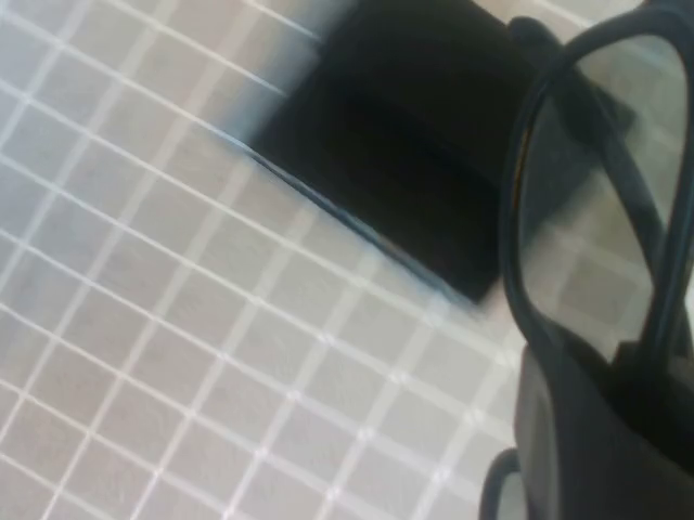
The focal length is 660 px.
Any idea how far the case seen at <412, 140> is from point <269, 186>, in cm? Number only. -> 10
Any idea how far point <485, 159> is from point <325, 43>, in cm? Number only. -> 11
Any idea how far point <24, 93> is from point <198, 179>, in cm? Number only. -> 13
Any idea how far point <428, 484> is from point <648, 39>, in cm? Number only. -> 28
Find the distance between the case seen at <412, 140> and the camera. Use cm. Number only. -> 35
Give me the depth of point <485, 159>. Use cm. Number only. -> 35
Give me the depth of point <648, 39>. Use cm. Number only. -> 38
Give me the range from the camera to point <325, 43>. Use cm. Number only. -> 36
